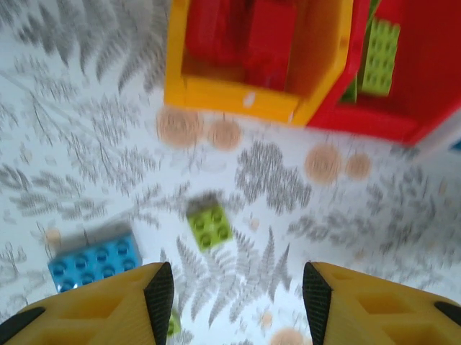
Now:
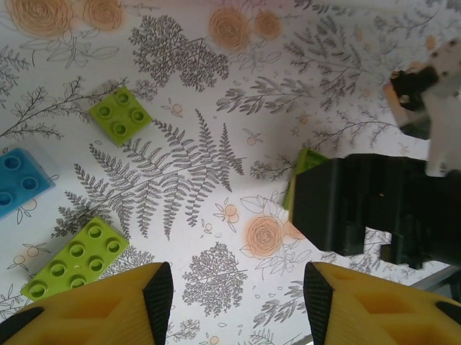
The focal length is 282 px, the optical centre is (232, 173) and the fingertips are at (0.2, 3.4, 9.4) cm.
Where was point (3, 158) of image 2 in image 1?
[115, 241]
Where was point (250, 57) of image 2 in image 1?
[332, 191]
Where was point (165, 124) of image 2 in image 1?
[240, 233]
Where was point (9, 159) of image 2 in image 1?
[120, 244]
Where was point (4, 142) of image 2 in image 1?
[118, 221]
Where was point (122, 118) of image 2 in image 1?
[211, 233]
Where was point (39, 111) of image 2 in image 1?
[151, 202]
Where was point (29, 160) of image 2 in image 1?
[133, 244]
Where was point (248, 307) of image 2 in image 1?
out of view
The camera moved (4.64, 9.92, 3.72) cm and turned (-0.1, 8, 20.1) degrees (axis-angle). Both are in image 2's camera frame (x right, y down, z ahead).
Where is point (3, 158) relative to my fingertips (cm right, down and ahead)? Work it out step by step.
In image 1: (115, 241)
Lens distortion: small
Corrected for the turn = (115, 241) rotated by (0.1, -8, -20.1) degrees = (100, 290)
Shift in y = 290 − 158 = 132 px
Pixels from centre = 290 − 173 = 117 px
Depth = (focal length × move down − pixels from centre × move ahead) ÷ shift = (282 × 9.92 − 117 × 3.72) ÷ 132 = (2797.44 − 435.24) ÷ 132 = 2362.2 ÷ 132 = 17.9 cm
Right of the camera ≈ -14.8 cm
Down from the camera ≈ -0.9 cm
Offset = (right, down, depth) − fingertips = (-14.8, -0.9, 17.9) − (0.2, 3.4, 9.4) = (-15.0, -4.3, 8.5) cm
Is that point where the fingertips would close? no
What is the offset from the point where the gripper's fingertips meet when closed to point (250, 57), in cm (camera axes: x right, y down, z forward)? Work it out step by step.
In image 1: (332, 191)
Lens distortion: small
Corrected for the turn = (332, 191) rotated by (0.1, -8, -20.1) degrees = (290, 162)
Shift in y = 162 − 57 = 105 px
Pixels from centre = 162 − 173 = -11 px
Depth = (focal length × move down − pixels from centre × move ahead) ÷ shift = (282 × 9.92 − (-11) × 3.72) ÷ 105 = (2797.44 − (-40.92)) ÷ 105 = 2838.36 ÷ 105 = 27.0 cm
Right of the camera = (x − centre x) × depth ÷ focal length = (250 − 232) × 27.0 ÷ 282 = 1.7 cm
Down from the camera = (y − centre y) × depth ÷ focal length = (57 − 173) × 27.0 ÷ 282 = -11.1 cm
Offset = (right, down, depth) − fingertips = (1.7, -11.1, 27.0) − (0.2, 3.4, 9.4) = (1.5, -14.5, 17.6) cm
Is that point where the fingertips would close? no
